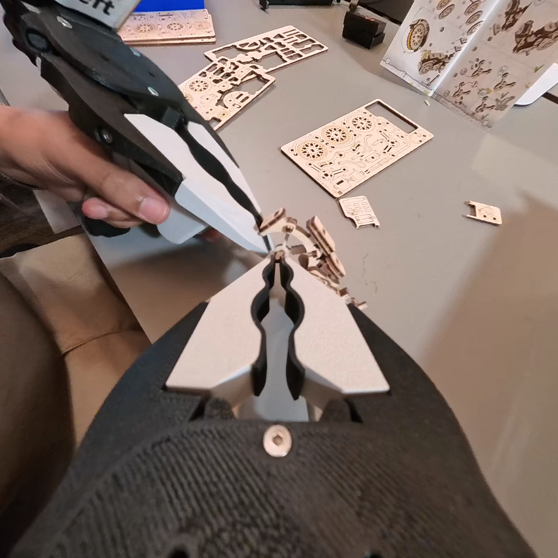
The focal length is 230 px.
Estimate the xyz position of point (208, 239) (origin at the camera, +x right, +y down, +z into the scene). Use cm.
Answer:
(-6.0, -3.4, 20.0)

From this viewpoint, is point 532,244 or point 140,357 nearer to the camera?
point 140,357

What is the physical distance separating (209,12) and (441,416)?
1.995 ft

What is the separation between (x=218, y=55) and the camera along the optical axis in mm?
339

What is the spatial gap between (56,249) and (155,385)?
33.7cm

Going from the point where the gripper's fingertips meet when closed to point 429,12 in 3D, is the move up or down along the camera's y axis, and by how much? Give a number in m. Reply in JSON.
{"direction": "up", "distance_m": 0.304}

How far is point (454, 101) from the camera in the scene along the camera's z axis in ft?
0.99

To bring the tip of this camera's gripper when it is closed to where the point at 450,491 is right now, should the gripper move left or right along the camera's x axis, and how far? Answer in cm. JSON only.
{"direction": "right", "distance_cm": 3.1}

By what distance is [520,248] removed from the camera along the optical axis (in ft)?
0.71

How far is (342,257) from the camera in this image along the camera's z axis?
0.21 meters

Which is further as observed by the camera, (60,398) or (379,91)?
(379,91)

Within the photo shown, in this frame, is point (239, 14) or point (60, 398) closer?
point (60, 398)

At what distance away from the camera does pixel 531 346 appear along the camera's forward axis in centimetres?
17.9

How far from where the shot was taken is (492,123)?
0.28m

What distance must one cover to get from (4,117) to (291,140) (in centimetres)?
23.0

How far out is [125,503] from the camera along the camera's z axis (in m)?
0.04

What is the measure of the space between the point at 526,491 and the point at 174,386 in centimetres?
21.7

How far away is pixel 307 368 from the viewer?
69 millimetres

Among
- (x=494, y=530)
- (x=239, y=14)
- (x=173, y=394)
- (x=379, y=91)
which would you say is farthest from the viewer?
(x=239, y=14)

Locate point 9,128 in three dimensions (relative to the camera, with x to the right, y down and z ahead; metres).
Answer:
(-0.164, -0.091, 0.142)

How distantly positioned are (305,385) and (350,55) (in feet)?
1.57

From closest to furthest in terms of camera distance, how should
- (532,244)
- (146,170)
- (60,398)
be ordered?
(146,170)
(60,398)
(532,244)

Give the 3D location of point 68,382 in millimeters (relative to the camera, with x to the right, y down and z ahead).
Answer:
(-187, 92, 208)

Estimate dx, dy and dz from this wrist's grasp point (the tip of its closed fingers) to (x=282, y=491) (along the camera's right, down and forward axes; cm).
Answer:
(0.1, 5.3, -11.0)

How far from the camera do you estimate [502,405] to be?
0.16 meters

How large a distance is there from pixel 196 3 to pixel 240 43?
122 millimetres

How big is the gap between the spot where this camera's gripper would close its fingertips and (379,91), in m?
0.32
